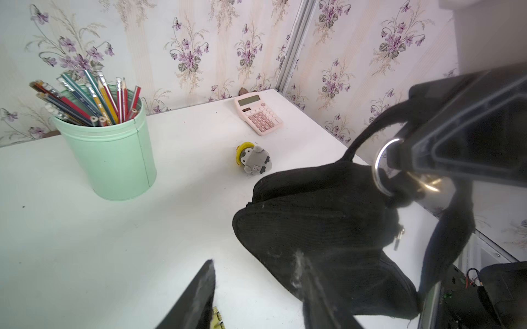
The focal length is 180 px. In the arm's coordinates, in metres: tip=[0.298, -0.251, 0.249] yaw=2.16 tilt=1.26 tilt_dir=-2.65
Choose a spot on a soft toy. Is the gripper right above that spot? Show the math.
Soft toy: at (253, 159)
Going straight down, the gripper lands at: (211, 321)
Gap right in the image ≈ 0.041 m
Gap up in the image ≈ 0.264 m
Image right, in the arm's axes = (cos(yaw), sin(yaw)) = (cos(2.16), sin(2.16)) = (-0.556, 0.831)
Image up, in the arm's axes = (-sin(yaw), cos(yaw)) = (-0.831, -0.556)
Move = gap right * image right + gap up * image up = 0.041 * (-0.556, 0.831) + 0.264 * (-0.831, -0.556) = (-0.242, -0.113) m
Target = tip + move = (0.298, -0.251) + (-0.242, -0.113) = (0.056, -0.364) m
Length of the move = sqrt((-0.242)^2 + (-0.113)^2) = 0.267 m
Lined up (within 0.02 m)? 0.267 >= 0.02, so no
